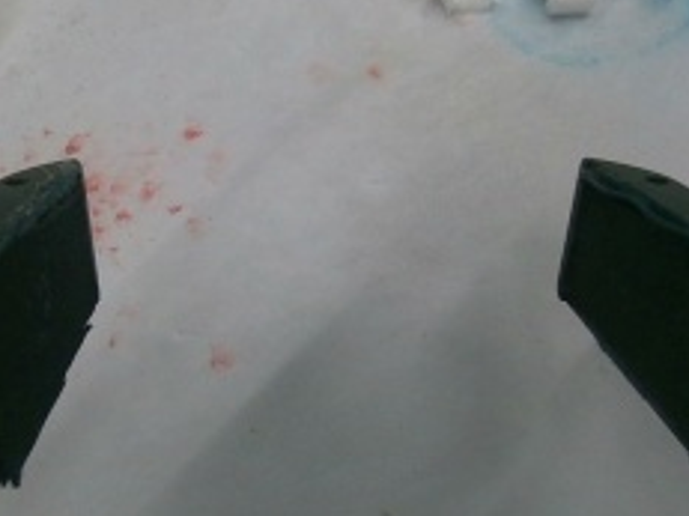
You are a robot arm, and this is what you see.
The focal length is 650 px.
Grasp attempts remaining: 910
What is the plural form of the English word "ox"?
Oxen

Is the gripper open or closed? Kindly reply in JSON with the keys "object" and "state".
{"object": "gripper", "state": "open"}

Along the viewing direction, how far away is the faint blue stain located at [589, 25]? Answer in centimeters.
about 14.6 centimeters

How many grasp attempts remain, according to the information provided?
910 grasp attempts

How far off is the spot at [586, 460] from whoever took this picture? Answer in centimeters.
about 10.8 centimeters

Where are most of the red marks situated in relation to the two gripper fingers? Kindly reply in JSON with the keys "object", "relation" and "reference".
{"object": "red marks", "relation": "next to", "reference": "left gripper finger"}

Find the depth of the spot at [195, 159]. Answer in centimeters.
about 14.9 centimeters

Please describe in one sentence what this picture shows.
The picture shows a pale surface with scattered red marks and a faint blue mark, seen between two dark gripper fingers, with small whitish objects at the top edge.

